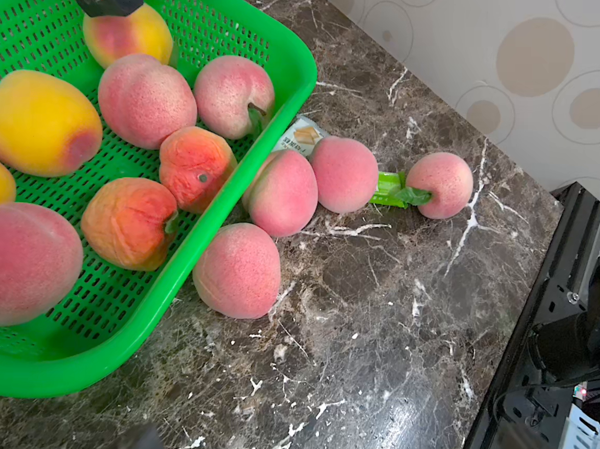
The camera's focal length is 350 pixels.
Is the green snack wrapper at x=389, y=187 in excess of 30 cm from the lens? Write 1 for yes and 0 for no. 1
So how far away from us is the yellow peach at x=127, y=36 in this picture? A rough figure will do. About 37 cm.
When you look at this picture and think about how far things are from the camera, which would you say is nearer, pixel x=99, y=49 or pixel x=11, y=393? Pixel x=11, y=393.
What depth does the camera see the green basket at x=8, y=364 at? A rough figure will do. About 20 cm.
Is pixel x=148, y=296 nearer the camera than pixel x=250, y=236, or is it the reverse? Pixel x=148, y=296.
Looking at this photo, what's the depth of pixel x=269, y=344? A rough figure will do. About 33 cm.
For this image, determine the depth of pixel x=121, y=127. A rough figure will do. About 34 cm.
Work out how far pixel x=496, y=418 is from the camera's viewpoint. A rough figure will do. About 34 cm.
